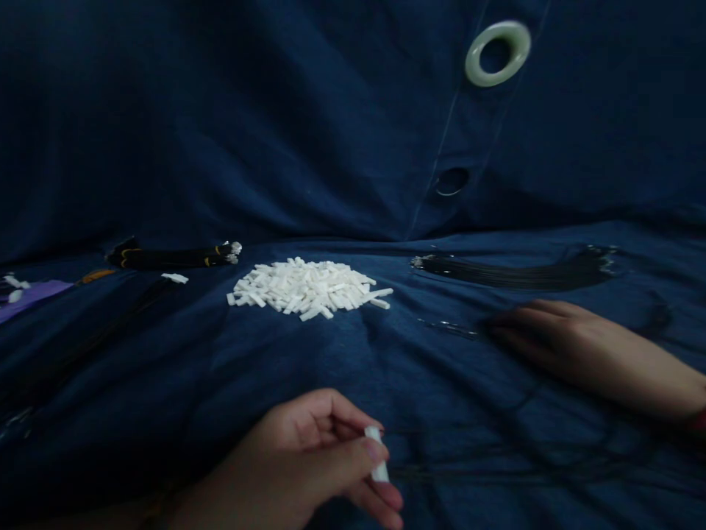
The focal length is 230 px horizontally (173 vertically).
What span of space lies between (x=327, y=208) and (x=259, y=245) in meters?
0.17

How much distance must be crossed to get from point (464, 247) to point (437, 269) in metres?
0.10

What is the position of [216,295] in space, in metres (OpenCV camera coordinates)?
(-0.204, 0.061, 0.315)

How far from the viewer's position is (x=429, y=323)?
11.92 inches

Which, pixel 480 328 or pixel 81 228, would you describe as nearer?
pixel 480 328

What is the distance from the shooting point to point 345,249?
1.493ft

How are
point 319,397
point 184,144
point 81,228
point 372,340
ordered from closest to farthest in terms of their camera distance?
1. point 319,397
2. point 372,340
3. point 184,144
4. point 81,228

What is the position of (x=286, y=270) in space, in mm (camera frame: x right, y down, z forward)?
(-105, 12, 358)

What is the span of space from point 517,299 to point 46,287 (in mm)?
727

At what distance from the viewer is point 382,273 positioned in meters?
0.40

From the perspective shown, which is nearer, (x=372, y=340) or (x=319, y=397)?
(x=319, y=397)

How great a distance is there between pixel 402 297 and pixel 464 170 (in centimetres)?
26.7

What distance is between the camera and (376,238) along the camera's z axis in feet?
1.47

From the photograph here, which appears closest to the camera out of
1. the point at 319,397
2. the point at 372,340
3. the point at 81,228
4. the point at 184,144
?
the point at 319,397

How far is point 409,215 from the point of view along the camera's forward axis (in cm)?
42.5

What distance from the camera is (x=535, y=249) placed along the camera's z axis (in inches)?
19.07

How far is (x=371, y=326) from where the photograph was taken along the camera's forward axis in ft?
0.95

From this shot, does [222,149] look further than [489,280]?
No

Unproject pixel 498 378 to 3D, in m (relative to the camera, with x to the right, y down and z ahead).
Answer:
(0.125, 0.135, 0.244)

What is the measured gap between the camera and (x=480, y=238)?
0.51 meters

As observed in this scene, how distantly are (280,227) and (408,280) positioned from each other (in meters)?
0.25

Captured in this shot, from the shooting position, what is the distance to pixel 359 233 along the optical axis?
0.44 m

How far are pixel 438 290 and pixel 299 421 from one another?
11.13 inches
